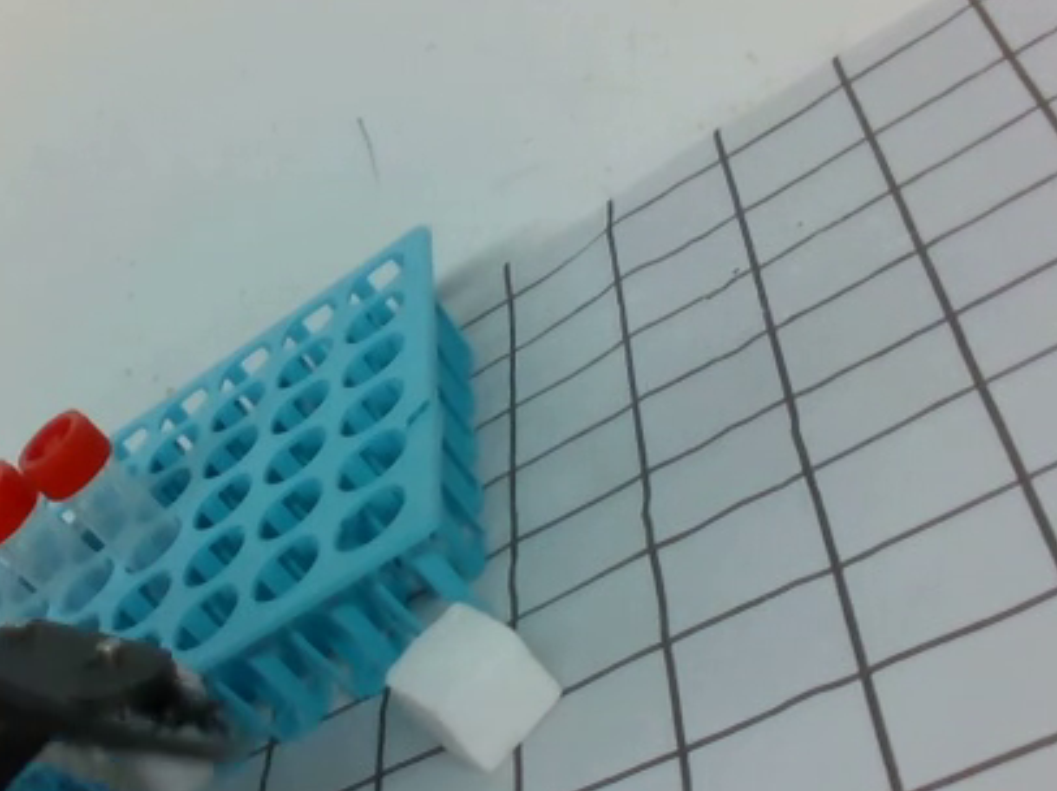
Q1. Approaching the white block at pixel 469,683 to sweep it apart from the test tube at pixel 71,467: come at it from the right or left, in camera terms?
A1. left

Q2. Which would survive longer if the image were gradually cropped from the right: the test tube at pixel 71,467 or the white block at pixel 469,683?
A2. the test tube

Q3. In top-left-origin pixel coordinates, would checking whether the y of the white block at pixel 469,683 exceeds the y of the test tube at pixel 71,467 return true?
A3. yes

